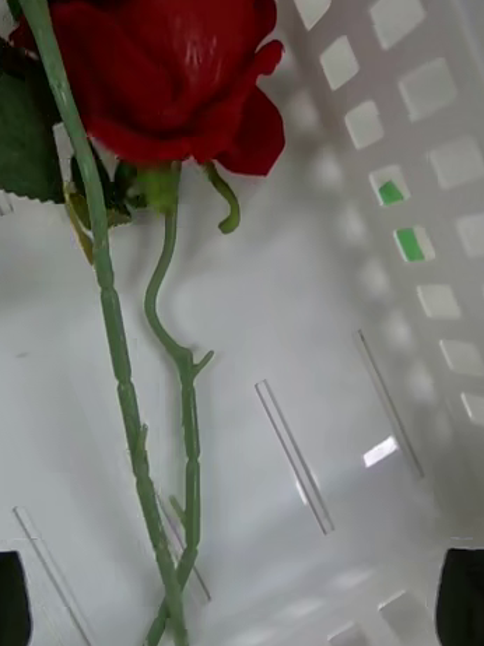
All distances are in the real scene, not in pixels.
Going straight from point column 164, row 111 to point column 312, row 239 covers 9.5 centimetres.
From the lens, point column 347, row 327 is about 23.5 centimetres away.
In this photo, of point column 473, row 53 and point column 157, row 635, the one closer to the camera is point column 473, row 53.
distance from point column 235, row 543 to point column 157, row 635 is roughly 4.8 centimetres
Straight-line distance, point column 473, row 53 to point column 347, row 327: 11.6 centimetres.
